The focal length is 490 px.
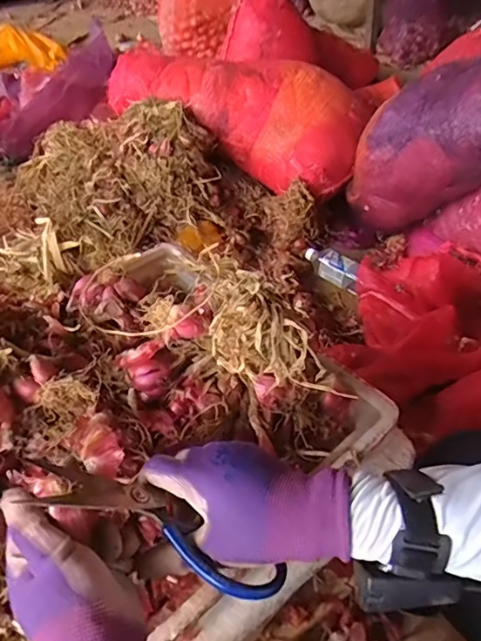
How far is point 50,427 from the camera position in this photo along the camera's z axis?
17.53 inches

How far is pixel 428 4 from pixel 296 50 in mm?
979

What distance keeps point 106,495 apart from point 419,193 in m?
1.118

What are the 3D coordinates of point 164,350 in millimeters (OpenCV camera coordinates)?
(-73, 29, 472)

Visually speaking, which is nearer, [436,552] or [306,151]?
[436,552]

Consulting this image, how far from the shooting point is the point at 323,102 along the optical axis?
49.55 inches

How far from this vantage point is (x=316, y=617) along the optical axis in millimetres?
714

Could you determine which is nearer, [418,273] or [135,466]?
[135,466]

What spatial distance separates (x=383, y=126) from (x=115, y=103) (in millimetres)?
800

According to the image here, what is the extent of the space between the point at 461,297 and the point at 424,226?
0.335m

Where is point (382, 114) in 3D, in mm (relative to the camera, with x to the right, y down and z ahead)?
(327, -473, 1124)

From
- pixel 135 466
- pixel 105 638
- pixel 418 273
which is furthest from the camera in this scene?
pixel 418 273

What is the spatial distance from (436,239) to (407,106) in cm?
35.9

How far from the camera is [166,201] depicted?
49.41 inches

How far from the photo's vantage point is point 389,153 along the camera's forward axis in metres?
1.147

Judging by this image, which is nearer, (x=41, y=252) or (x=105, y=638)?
(x=105, y=638)

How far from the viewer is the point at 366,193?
4.176 ft

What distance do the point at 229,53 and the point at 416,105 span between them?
75.3cm

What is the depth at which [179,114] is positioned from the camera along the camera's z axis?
1.239m

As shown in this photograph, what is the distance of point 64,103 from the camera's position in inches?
67.55

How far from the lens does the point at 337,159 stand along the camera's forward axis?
124.0 cm

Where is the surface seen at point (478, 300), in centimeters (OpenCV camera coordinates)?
(51.7, -4.2, 106.1)

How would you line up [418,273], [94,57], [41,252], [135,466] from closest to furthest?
[135,466]
[41,252]
[418,273]
[94,57]
